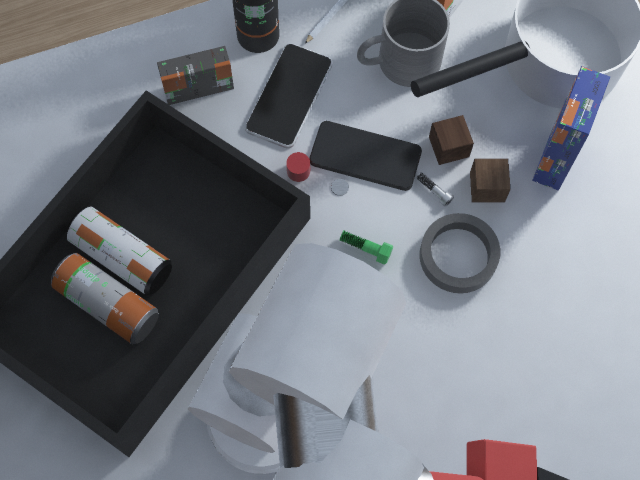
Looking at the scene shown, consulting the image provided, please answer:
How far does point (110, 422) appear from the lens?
128.8 cm

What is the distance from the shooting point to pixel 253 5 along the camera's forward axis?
136.8 cm

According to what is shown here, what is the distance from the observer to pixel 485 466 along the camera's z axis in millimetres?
877

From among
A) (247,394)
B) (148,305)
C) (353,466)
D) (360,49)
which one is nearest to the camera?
(353,466)

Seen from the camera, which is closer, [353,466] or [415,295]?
[353,466]

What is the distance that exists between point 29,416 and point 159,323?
193 mm

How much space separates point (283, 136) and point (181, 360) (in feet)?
1.155

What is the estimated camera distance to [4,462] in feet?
4.176

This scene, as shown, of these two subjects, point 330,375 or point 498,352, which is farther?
point 498,352

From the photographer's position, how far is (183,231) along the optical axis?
1378 millimetres

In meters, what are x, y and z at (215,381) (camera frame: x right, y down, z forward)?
(-0.106, 0.144, 1.076)

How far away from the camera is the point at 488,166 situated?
1369mm

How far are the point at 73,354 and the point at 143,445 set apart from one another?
14.6 centimetres

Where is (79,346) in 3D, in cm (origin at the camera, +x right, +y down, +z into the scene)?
(-30.1, 13.3, 132.2)

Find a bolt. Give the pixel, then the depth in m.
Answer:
(368, 246), 1.354 m

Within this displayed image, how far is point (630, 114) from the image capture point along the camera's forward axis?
1447mm

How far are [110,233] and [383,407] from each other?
1.318 ft

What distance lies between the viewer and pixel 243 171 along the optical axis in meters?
1.362
